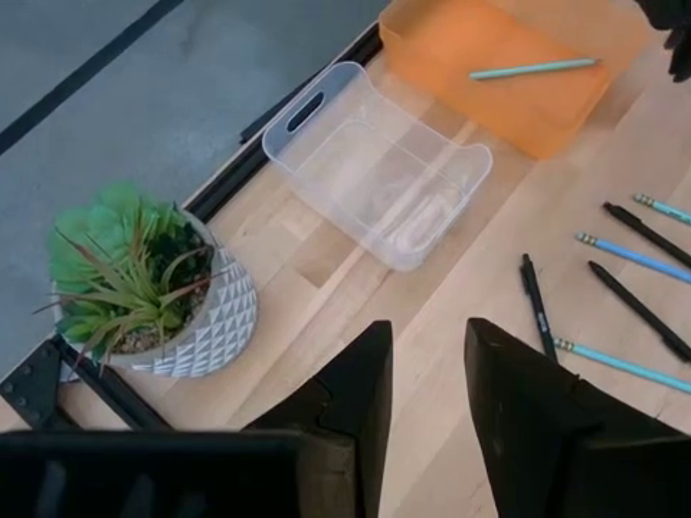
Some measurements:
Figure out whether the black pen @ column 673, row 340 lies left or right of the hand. Right, that's it.
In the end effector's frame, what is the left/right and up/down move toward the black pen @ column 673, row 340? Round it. Shift 28 centimeters to the right and 17 centimeters down.
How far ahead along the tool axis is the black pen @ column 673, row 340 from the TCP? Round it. Roughly 31 centimeters.
